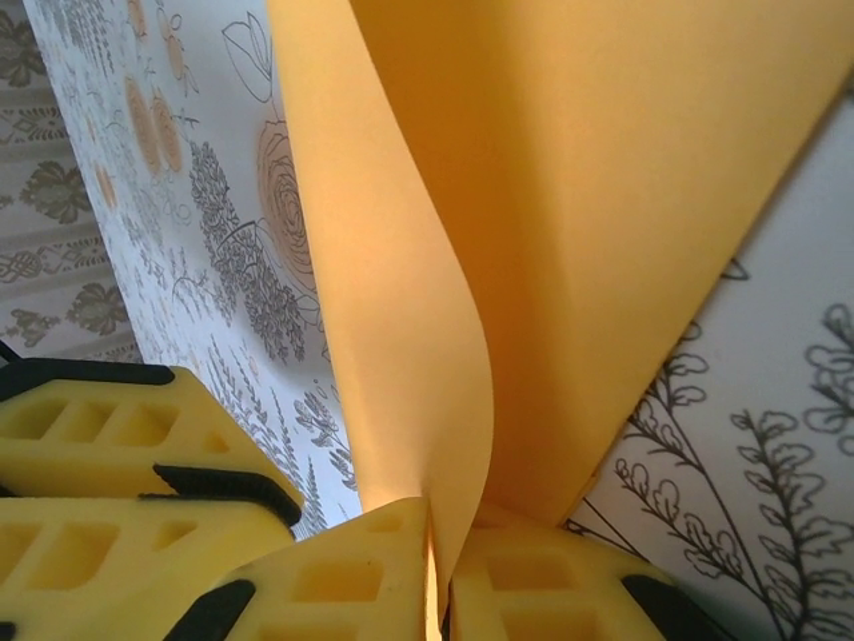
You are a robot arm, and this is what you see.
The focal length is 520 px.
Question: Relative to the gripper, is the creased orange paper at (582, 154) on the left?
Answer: No

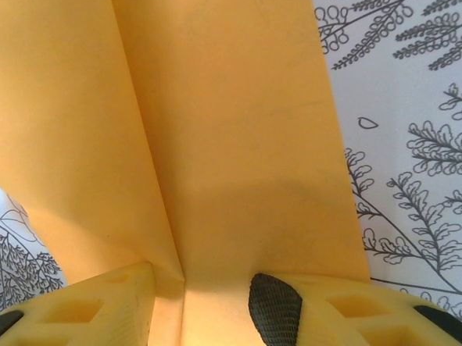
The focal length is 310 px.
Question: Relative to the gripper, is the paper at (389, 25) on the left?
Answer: No

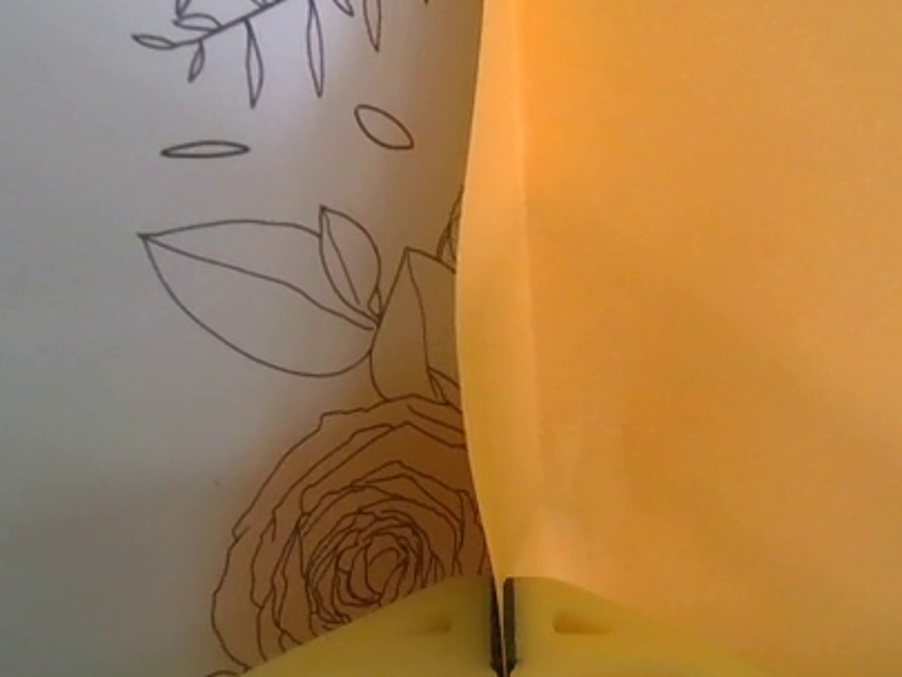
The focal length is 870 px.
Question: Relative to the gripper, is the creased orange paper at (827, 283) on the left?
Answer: No

